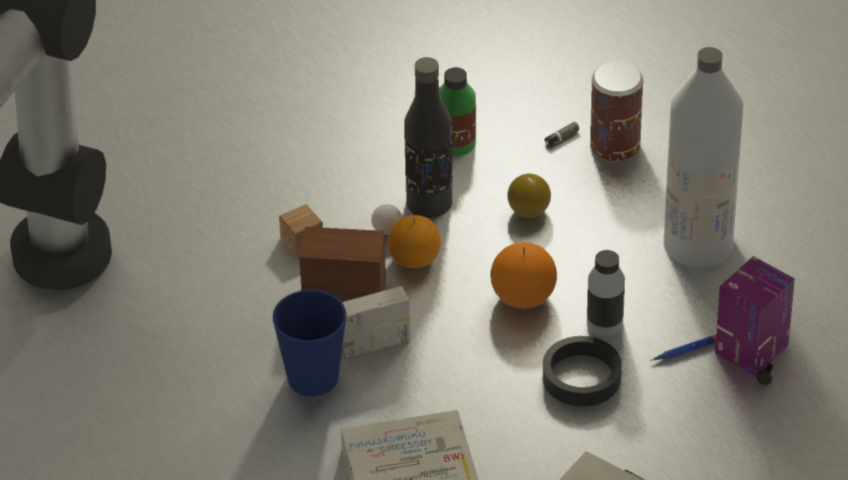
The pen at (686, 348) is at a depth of 3.8 m.
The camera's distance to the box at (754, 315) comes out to 3.7 m.
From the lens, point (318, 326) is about 3.7 m away.
